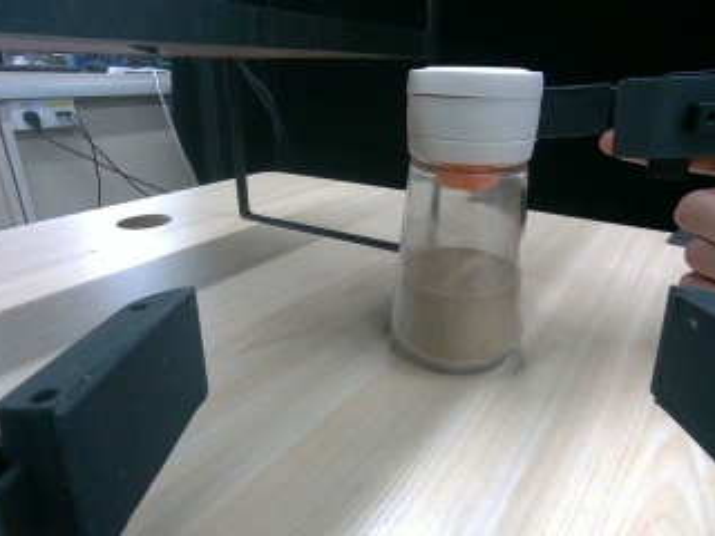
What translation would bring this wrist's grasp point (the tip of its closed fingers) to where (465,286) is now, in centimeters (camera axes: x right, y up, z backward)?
(3.4, -0.1, -11.2)

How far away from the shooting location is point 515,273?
23.3cm

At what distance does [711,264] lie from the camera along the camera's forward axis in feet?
0.735

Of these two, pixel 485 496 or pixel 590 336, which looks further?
pixel 590 336

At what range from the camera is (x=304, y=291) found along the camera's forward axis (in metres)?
0.340

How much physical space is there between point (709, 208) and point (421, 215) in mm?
136

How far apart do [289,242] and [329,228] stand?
5.3cm

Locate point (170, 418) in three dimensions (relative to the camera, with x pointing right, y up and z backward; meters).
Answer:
(-0.032, -0.026, -0.086)

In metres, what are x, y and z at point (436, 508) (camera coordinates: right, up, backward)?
(0.028, -0.085, -0.170)

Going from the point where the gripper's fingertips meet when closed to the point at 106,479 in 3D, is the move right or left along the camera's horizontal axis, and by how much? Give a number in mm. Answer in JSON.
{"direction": "left", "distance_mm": 51}

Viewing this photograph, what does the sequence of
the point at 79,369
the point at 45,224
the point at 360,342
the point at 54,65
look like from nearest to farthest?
the point at 79,369 → the point at 360,342 → the point at 45,224 → the point at 54,65

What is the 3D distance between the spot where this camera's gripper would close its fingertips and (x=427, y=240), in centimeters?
11.5

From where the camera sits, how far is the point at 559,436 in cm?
20.1

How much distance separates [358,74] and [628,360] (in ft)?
3.716

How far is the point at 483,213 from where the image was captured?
0.696 feet

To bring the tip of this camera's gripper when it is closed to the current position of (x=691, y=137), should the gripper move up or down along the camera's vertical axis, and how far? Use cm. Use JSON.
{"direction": "up", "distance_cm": 6.0}

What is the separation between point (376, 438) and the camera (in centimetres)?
20.3

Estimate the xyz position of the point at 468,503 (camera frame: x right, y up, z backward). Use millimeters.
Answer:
(40, -85, -171)

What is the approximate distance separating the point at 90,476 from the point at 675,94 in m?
0.223

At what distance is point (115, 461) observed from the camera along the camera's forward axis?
0.070 metres

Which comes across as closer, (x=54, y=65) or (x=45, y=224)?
(x=45, y=224)

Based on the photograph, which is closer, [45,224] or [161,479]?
[161,479]

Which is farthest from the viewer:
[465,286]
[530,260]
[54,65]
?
[54,65]

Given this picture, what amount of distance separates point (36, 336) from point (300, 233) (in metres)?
0.226

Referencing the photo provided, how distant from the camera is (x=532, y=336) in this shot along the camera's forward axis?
28.0 cm

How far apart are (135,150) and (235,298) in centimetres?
159.3

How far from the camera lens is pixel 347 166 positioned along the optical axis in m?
1.326
